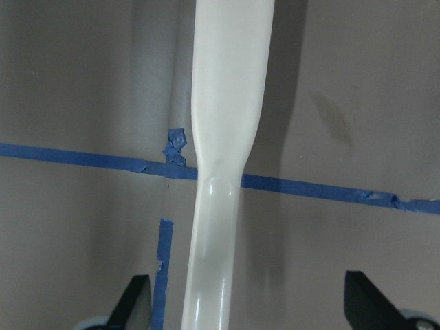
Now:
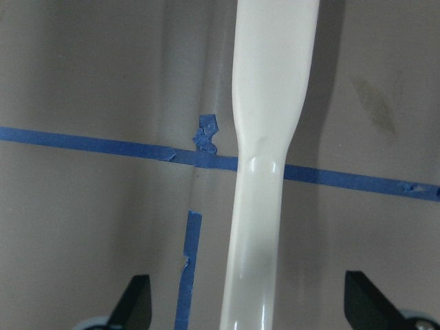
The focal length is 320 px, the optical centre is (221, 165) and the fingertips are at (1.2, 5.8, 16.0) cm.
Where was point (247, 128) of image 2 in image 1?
[205, 150]
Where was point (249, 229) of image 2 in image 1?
[207, 243]
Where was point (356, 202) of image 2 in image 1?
[317, 209]
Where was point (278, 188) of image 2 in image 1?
[234, 206]
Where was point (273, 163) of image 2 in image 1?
[229, 184]
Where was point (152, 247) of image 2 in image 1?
[127, 253]
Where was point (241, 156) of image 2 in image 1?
[200, 176]
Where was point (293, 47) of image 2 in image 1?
[245, 75]
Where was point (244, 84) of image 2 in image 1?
[201, 110]
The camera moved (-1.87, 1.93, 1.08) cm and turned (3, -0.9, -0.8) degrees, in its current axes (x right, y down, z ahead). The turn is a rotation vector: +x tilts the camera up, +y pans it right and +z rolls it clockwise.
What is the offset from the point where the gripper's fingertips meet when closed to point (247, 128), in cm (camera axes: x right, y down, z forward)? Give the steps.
Match in image 1: (205, 150)
Lens distortion: small
Corrected for the turn = (205, 150) rotated by (-3, 0.9, 0.8) degrees = (210, 167)
Parallax in y = 167 - 128 = 39 px
Pixels from centre = 167 - 165 = 2 px
Depth = (focal length * move down - pixels from centre * move ahead) / parallax = (320 * 1.93 - 2 * 1.08) / 39 = (617.6 - 2.16) / 39 = 615.44 / 39 = 15.8 cm
Right of the camera = (x - centre x) * depth / focal length = (247 - 221) * 15.8 / 320 = 1.3 cm
Down from the camera = (y - centre y) * depth / focal length = (128 - 165) * 15.8 / 320 = -1.8 cm
Offset = (right, down, depth) - fingertips = (1.3, -1.8, 15.8) - (1.2, 5.8, 16.0) = (0.1, -7.6, -0.2) cm
If I closed now, would that point be between the fingertips? no
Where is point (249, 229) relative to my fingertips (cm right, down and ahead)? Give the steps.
Match in image 1: (207, 243)
Lens distortion: small
Corrected for the turn = (207, 243) rotated by (-3, 0.9, 0.8) degrees = (211, 261)
Parallax in x = 211 - 249 = -38 px
Pixels from centre = 211 - 221 = -10 px
Depth = (focal length * move right - pixels from centre * move ahead) / parallax = (320 * (-1.87) - (-10) * 1.08) / (-38) = (-598.4 - (-10.8)) / (-38) = -587.6 / (-38) = 15.5 cm
Right of the camera = (x - centre x) * depth / focal length = (249 - 221) * 15.5 / 320 = 1.4 cm
Down from the camera = (y - centre y) * depth / focal length = (229 - 165) * 15.5 / 320 = 3.1 cm
Offset = (right, down, depth) - fingertips = (1.4, 3.1, 15.5) - (1.2, 5.8, 16.0) = (0.2, -2.7, -0.5) cm
If I closed now, would that point be between the fingertips? no
